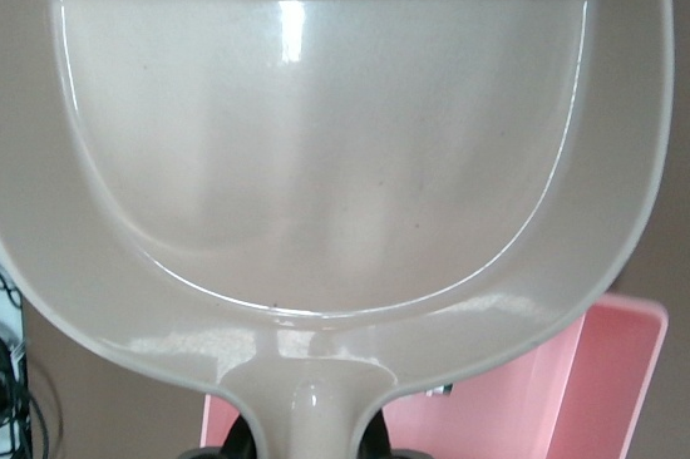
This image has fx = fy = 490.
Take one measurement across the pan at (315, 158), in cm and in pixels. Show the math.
Actual size ≈ 18.6 cm
Edges: (0, 257), (627, 257)
Size in the image = 627 - 0 = 627 px
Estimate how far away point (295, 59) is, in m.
0.189
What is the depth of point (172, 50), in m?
0.190
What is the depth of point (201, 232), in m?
0.193
